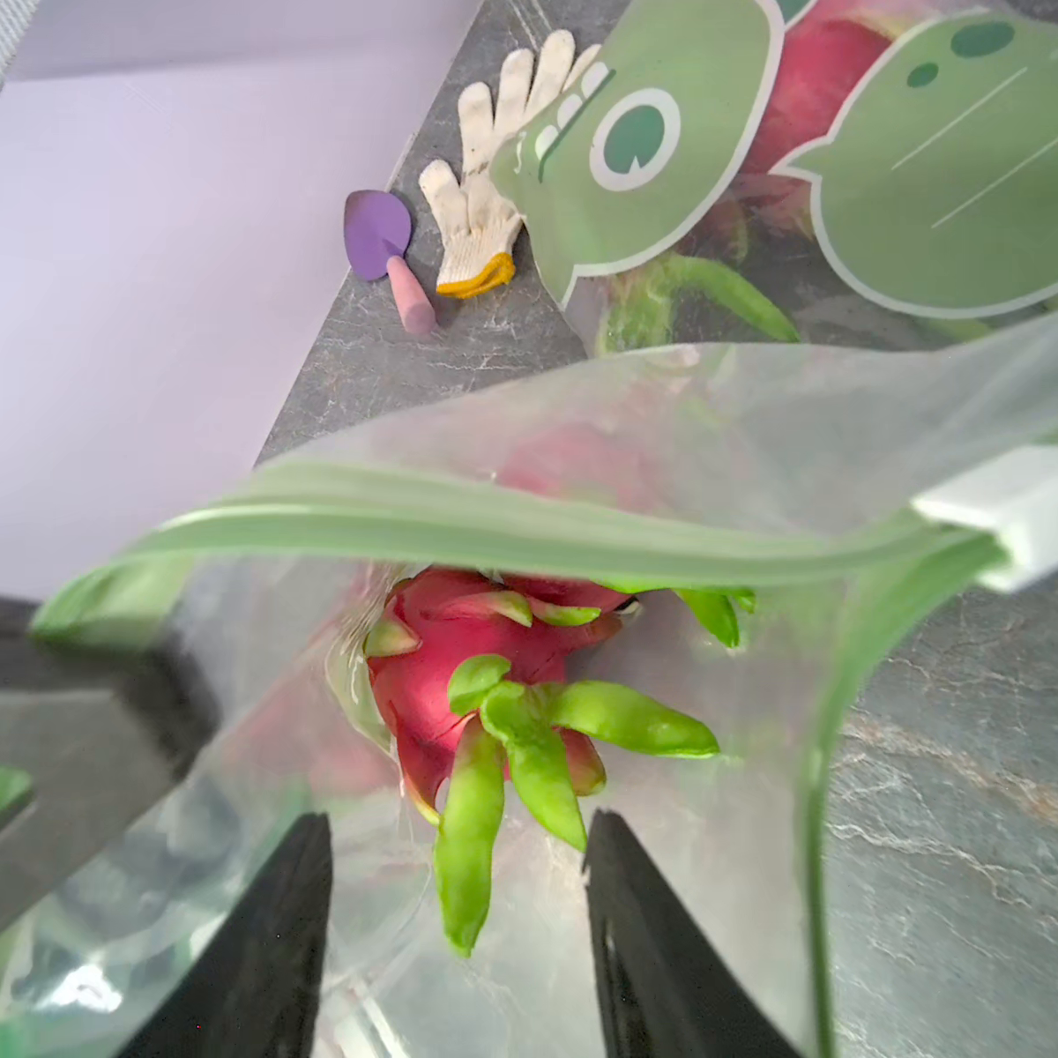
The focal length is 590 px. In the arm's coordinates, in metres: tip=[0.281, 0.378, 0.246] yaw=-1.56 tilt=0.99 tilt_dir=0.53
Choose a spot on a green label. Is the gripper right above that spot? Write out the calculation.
Green label: at (1003, 160)
Where the gripper would land: (759, 787)
Gap right in the image ~ 0.123 m
Gap up in the image ~ 0.194 m
Image right, in the arm's axes = (cos(yaw), sin(yaw)) = (cos(-1.56), sin(-1.56)) = (0.011, -1.000)
Image up, in the arm's axes = (-sin(yaw), cos(yaw)) = (1.000, 0.011)
Move = gap right * image right + gap up * image up = 0.123 * (0.011, -1.000) + 0.194 * (1.000, 0.011) = (0.195, -0.121) m
Goal = tip + move = (0.281, 0.378) + (0.195, -0.121) = (0.476, 0.257) m
Length of the move = sqrt(0.195**2 + (-0.121)**2) = 0.229 m
Lined up (within 0.02 m)? 0.229 >= 0.02, so no
